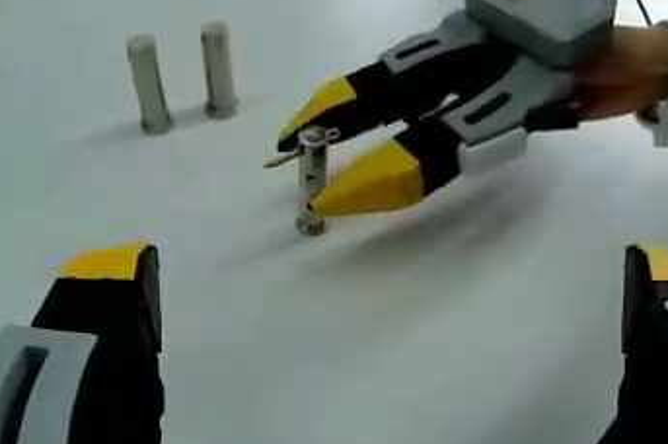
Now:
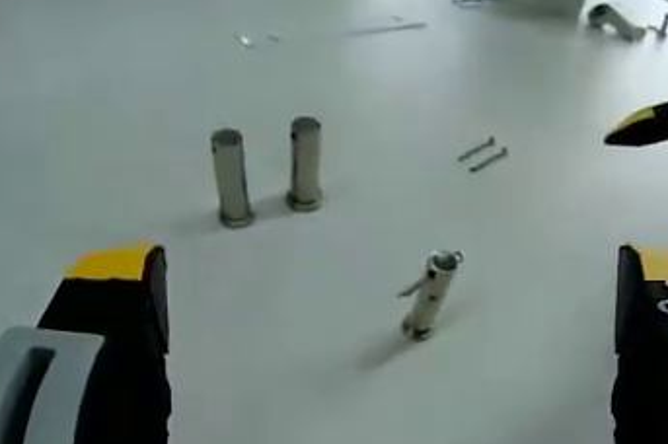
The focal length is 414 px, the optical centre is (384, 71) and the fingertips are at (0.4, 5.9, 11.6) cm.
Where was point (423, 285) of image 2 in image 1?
[298, 164]
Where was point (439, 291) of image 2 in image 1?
[314, 170]
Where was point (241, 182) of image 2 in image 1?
[158, 90]
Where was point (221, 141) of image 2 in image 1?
[135, 50]
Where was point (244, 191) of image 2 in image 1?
[162, 99]
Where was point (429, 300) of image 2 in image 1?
[307, 181]
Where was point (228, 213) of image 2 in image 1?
[149, 121]
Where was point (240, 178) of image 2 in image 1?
[157, 86]
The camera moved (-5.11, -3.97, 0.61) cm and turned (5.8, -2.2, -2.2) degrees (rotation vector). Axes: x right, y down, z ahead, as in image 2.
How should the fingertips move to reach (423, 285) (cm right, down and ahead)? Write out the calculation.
Match in image 1: (298, 164)
Lens distortion: noticeable, but triangulation still works here
Corrected for the turn = (298, 164) rotated by (-5.8, 2.2, 2.2) degrees = (308, 205)
Shift in x = 308 - 423 = -115 px
Pixels from centre = 308 - 384 = -76 px
Depth = (focal length × move right - pixels from centre × move ahead) / shift = (414 × (-5.11) - (-76) × 0.61) / (-115) = (-2115.54 - (-46.36)) / (-115) = -2069.18 / (-115) = 18.0 cm
Right of the camera ≈ 1.9 cm
Down from the camera ≈ 10.3 cm
From the fingertips = (right, down, depth) - fingertips = (1.9, 10.3, 18.0) - (0.4, 5.9, 11.6) = (1.5, 4.4, 6.4) cm
Would the fingertips close on that exact spot? no
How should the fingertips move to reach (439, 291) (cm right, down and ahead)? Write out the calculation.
Match in image 1: (314, 170)
Lens distortion: too large to triangulate
Depth ≈ 17.2 cm
Right of the camera ≈ 2.5 cm
Down from the camera ≈ 10.2 cm
From the fingertips = (right, down, depth) - fingertips = (2.5, 10.2, 17.2) - (0.4, 5.9, 11.6) = (2.1, 4.3, 5.6) cm
Would the fingertips close on that exact spot? no
